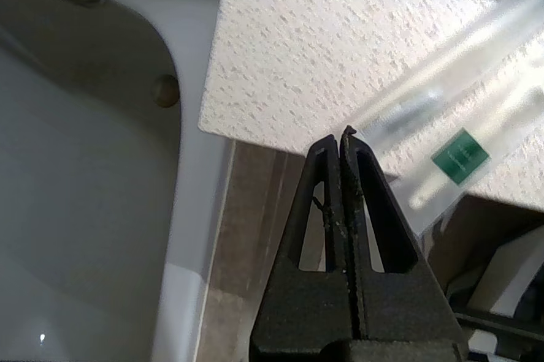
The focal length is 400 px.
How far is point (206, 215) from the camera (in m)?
0.60
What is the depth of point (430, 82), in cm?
25.8
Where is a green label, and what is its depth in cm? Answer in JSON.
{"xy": [462, 155], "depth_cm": 25.6}
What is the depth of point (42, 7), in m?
0.80
